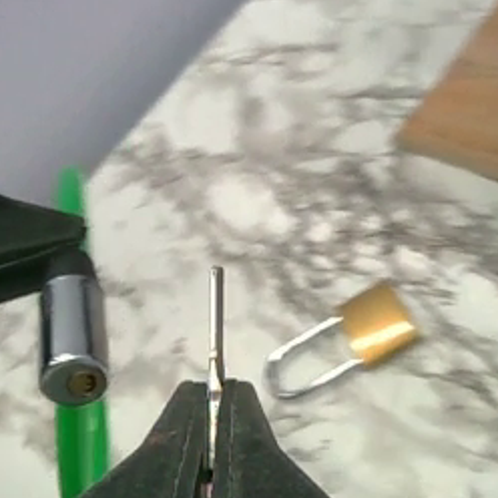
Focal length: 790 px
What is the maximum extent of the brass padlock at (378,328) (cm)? 11.6 centimetres
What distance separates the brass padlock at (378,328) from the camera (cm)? 55.8 centimetres
